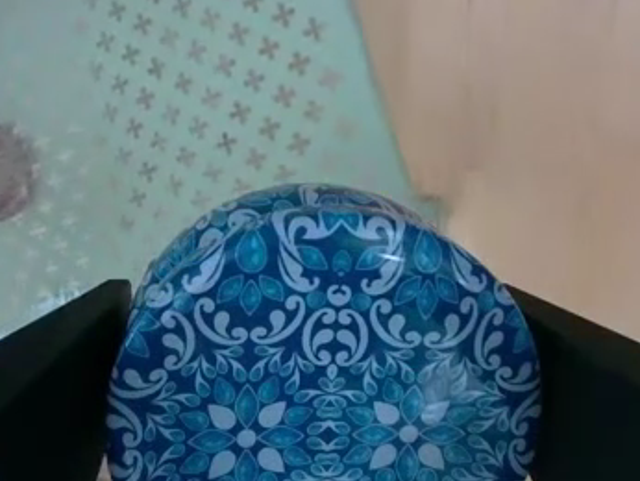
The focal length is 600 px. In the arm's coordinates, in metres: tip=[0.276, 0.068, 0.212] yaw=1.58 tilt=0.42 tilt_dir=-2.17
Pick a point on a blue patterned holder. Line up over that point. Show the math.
Blue patterned holder: at (328, 309)
Going straight down, the gripper lands at: (305, 308)
Offset right in the image ~ 0.010 m
Offset up in the image ~ 0.007 m
Image right, in the arm's axes = (cos(yaw), sin(yaw)) = (cos(1.58), sin(1.58)) = (-0.009, 1.000)
Image up, in the arm's axes = (-sin(yaw), cos(yaw)) = (-1.000, -0.009)
Move = offset right * image right + offset up * image up = 0.010 * (-0.009, 1.000) + 0.007 * (-1.000, -0.009) = (-0.007, 0.010) m
Goal = tip + move = (0.276, 0.068) + (-0.007, 0.010) = (0.269, 0.078) m
Distance to move = sqrt((-0.007)**2 + 0.010**2) = 0.012 m
Lined up before moving (within 0.02 m)? 0.012 < 0.02, so yes
